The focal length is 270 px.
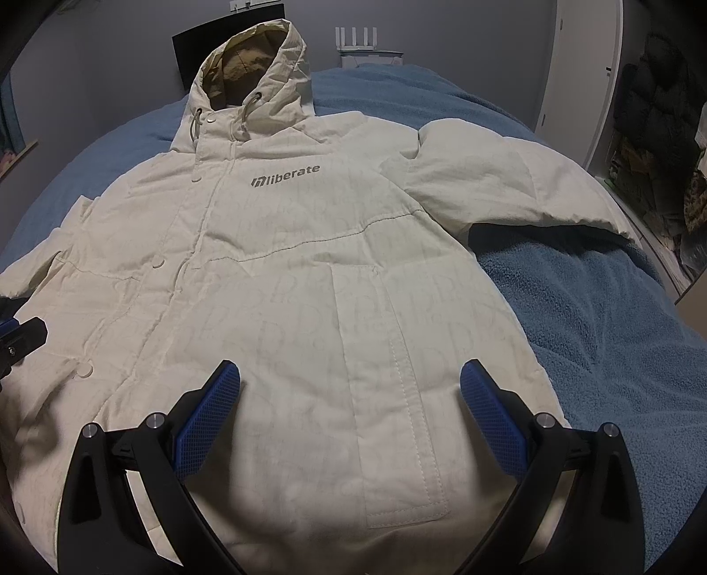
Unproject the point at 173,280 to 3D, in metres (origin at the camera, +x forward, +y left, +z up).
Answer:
(0.201, 0.154, 0.009)

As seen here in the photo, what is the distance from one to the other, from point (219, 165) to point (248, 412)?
33.0 centimetres

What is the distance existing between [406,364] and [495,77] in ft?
7.285

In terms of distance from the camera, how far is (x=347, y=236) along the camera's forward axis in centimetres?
21.5

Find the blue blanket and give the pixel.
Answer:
(596, 319)

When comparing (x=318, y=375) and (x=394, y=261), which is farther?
(x=394, y=261)

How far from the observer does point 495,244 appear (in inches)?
8.88

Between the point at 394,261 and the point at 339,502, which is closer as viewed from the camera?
the point at 339,502

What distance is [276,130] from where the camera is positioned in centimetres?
34.1

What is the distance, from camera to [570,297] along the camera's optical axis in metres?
0.191

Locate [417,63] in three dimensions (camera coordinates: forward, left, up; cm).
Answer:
(129.2, -43.4, 149.2)

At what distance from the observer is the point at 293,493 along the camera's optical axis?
3.65 inches

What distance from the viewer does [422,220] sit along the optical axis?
0.713ft

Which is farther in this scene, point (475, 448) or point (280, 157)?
point (280, 157)

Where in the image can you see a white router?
(357, 48)

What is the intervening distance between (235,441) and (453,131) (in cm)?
36.1

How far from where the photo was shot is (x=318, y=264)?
20.4 cm

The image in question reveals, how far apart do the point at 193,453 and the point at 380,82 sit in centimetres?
71.8

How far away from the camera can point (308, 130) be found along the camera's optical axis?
32.5cm
